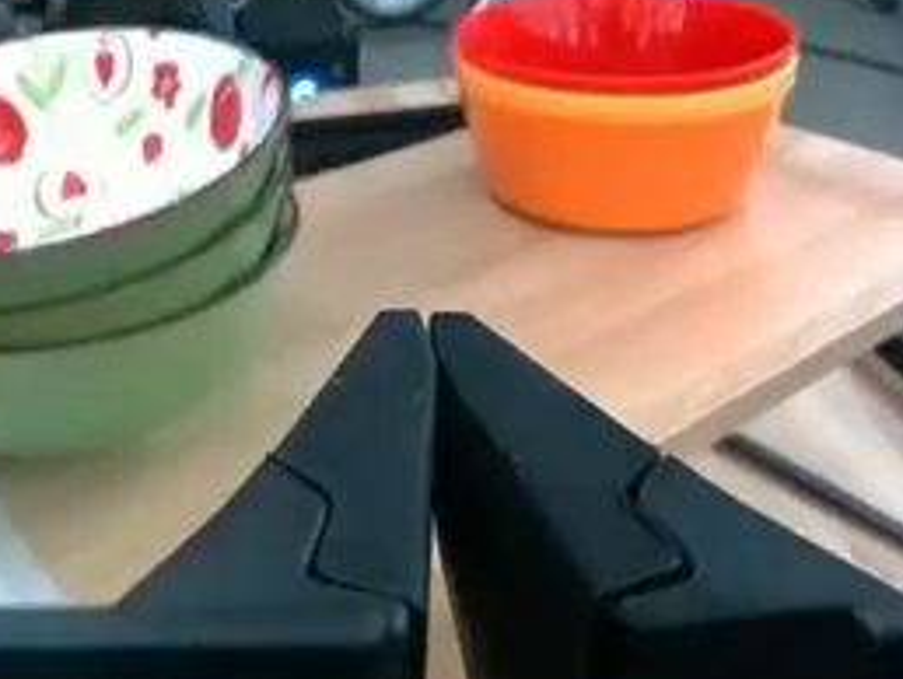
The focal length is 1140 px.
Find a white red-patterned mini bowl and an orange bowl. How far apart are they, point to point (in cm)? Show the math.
White red-patterned mini bowl: pixel (40, 166), depth ≈ 31.8 cm
Orange bowl: pixel (600, 162), depth ≈ 36.9 cm
Offset in the image plane ≈ 16.8 cm
Depth offset = 36.9 - 31.8 = 5.1 cm
Total distance = √(offset in the image plane² + depth offset²) = √(16.8² + 5.1²) = 17.6 cm
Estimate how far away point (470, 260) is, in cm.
37.5
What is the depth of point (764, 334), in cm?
32.6
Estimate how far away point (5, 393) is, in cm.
23.8
